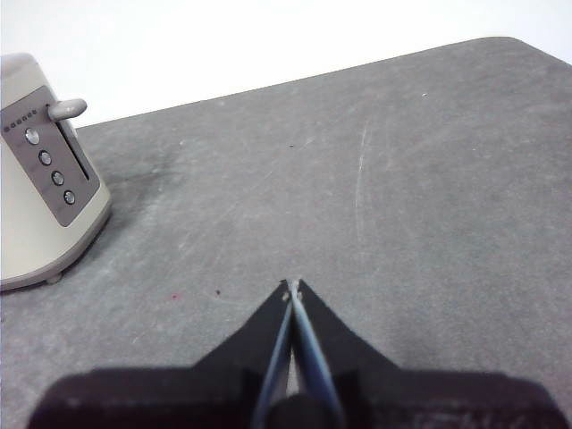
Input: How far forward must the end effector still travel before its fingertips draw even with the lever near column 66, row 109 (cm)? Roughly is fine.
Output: 27 cm
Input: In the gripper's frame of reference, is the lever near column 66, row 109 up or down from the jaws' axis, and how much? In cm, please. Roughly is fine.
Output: up by 3 cm
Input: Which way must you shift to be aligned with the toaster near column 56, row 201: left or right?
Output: left
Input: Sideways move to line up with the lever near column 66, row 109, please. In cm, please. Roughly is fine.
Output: left by 20 cm
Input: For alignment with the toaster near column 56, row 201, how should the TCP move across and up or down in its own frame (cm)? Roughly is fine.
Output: left by 21 cm, then down by 5 cm
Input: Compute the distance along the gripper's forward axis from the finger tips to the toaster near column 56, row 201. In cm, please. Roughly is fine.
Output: 24 cm
